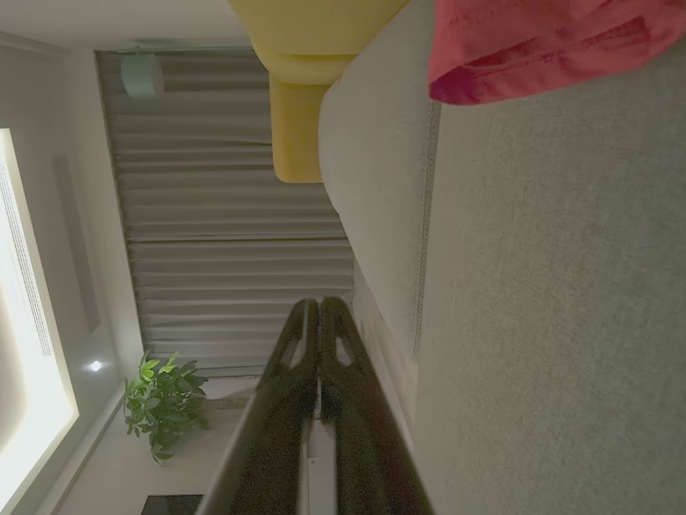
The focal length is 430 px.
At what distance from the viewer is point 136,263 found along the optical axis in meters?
3.799

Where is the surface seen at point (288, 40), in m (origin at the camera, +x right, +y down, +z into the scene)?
(-0.148, -0.580, 1.179)

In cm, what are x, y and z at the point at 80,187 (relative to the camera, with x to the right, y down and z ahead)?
(-218.6, -58.8, 350.8)

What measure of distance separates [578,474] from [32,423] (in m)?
3.897

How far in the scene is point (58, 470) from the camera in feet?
9.807

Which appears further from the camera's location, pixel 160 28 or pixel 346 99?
pixel 160 28

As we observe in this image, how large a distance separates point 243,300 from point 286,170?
1607mm

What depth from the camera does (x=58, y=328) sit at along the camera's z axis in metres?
3.165

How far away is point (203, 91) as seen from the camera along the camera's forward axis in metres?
3.398

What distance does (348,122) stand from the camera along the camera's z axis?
1.136 meters

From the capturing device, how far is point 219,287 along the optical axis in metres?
3.925

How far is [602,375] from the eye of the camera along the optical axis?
0.580 ft

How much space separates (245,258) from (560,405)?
148.79 inches

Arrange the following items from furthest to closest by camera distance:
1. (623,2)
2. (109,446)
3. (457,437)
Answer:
(109,446) → (457,437) → (623,2)

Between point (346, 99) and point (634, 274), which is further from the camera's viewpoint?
point (346, 99)

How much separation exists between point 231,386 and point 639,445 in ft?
13.980

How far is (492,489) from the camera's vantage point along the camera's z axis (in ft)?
0.872
